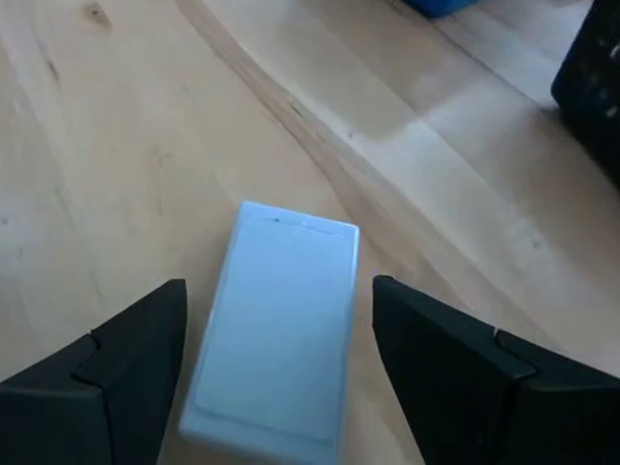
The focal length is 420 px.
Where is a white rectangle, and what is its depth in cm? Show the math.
Pixel: (266, 395)
Opposite edges: (210, 318), (346, 349)
Apparent span = sqrt((346 - 210)^2 + (349 - 318)^2) = 139 px
Physical span: about 3.3 cm
Depth = focal length * physical span / apparent span = 420 * 3.3 / 139 = 10.0 cm
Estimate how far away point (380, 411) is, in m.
0.107
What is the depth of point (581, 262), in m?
0.138
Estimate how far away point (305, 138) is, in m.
0.155
